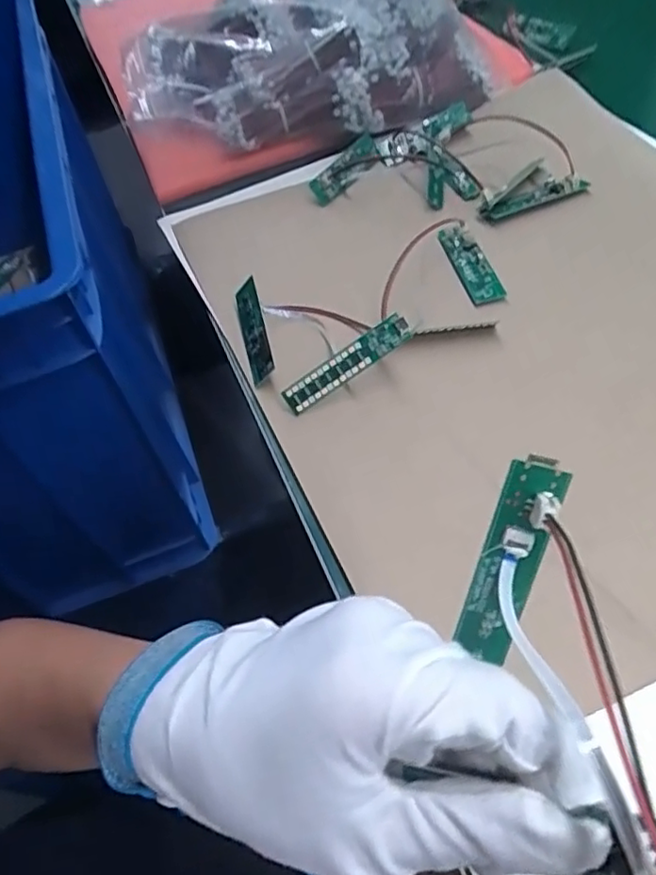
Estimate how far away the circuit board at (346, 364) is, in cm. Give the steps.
Opposite edges: (287, 405), (407, 322)
Actual span ≈ 8.6 cm
Span in pixels = √((407 − 287)² + (405 − 322)²) = 146 px
Focal length ≈ 620 px
Depth = focal length × actual span / span in pixels = 620 × 8.6 / 146 = 36.5 cm
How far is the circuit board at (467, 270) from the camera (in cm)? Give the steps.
Opposite edges: (449, 226), (492, 303)
Actual span ≈ 6.1 cm
Span in pixels = √((492 − 449)² + (303 − 226)²) = 88 px
Depth = focal length × actual span / span in pixels = 620 × 6.1 / 88 = 43.0 cm
